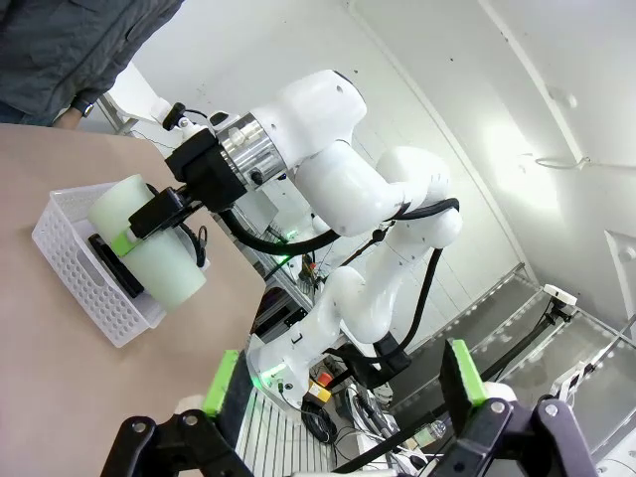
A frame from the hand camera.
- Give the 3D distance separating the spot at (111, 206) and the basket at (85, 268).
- 9.0 centimeters
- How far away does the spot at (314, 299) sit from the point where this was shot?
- 228.8 centimeters
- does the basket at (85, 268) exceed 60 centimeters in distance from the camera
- no
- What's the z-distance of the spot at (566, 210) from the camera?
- 245.3 centimeters
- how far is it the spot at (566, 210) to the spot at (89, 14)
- 312.7 centimeters
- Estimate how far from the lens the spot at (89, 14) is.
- 38.9 centimeters
